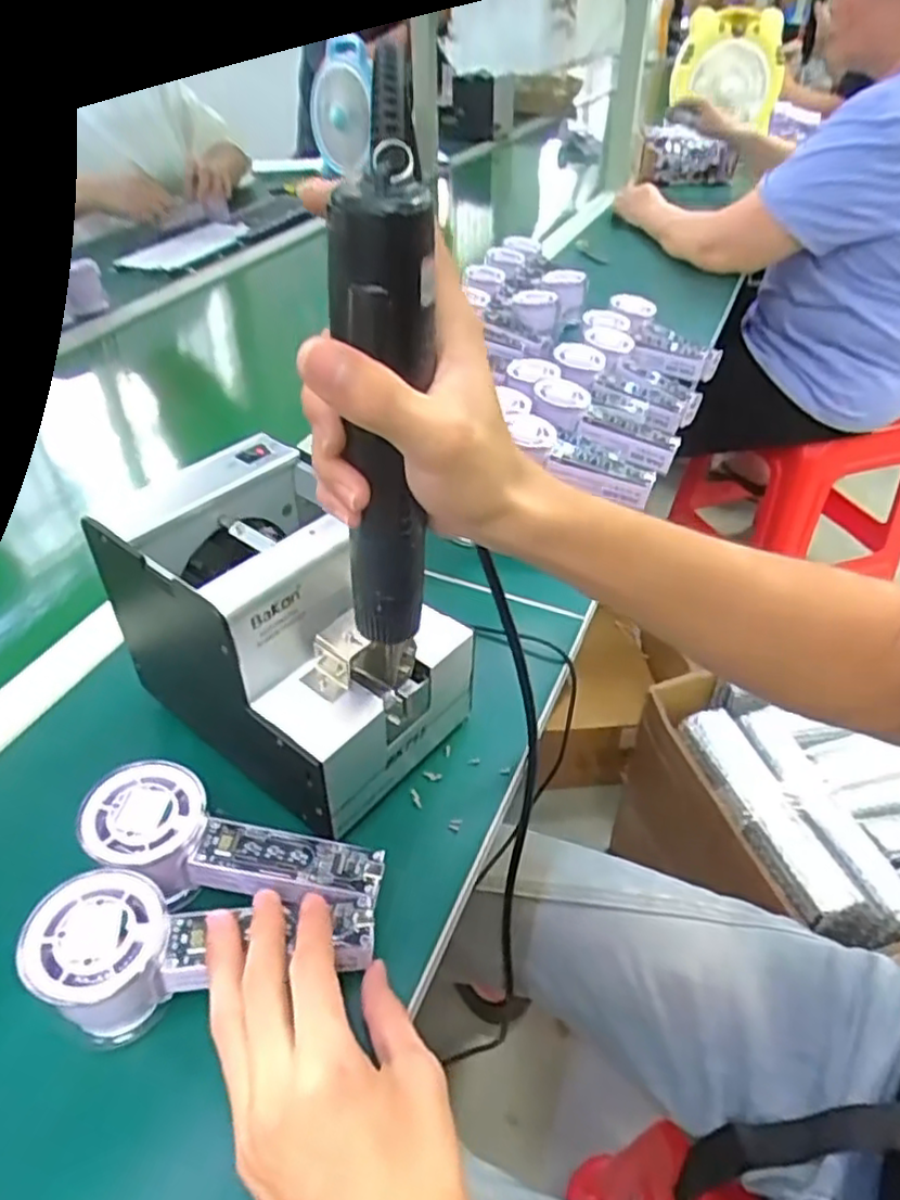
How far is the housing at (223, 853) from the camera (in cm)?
37.4
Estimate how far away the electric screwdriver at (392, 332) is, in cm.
29.2
